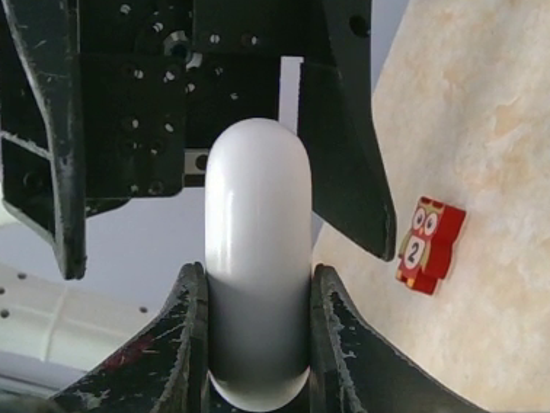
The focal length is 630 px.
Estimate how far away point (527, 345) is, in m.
0.357
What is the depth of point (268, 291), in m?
0.130
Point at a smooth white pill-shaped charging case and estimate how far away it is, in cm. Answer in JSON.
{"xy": [256, 204], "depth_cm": 13.1}
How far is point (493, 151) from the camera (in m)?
0.460
